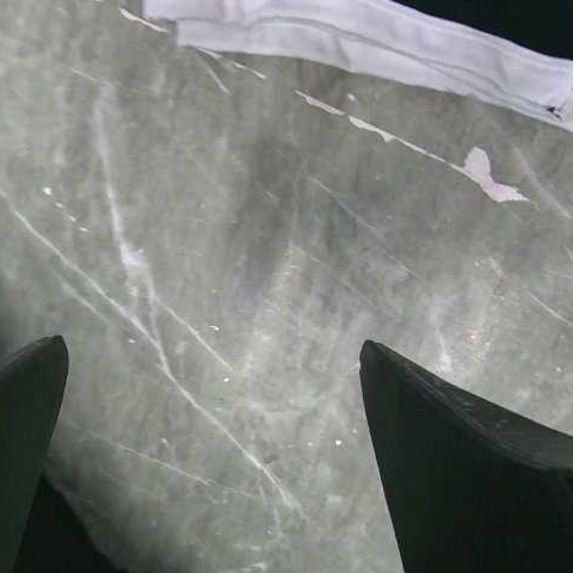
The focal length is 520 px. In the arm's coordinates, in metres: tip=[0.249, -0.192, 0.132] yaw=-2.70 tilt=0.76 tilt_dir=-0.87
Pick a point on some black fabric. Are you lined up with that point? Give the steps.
Black fabric: at (570, 30)
Where the gripper would land if lowered straight down: (277, 287)
Offset right in the picture ≈ 0.119 m
Offset up in the picture ≈ 0.114 m
Picture right, in the arm's axes = (cos(yaw), sin(yaw)) = (cos(-2.70), sin(-2.70)) = (-0.904, -0.427)
Picture up, in the arm's axes = (-sin(yaw), cos(yaw)) = (0.427, -0.904)
Move = offset right · picture right + offset up · picture up = 0.119 · (-0.904, -0.427) + 0.114 · (0.427, -0.904) = (-0.059, -0.154) m
New position = tip + move = (0.249, -0.192) + (-0.059, -0.154) = (0.190, -0.346) m
Distance to move = √((-0.059)² + (-0.154)²) = 0.165 m
Lined up (within 0.02 m)? 0.165 ≥ 0.02, so no
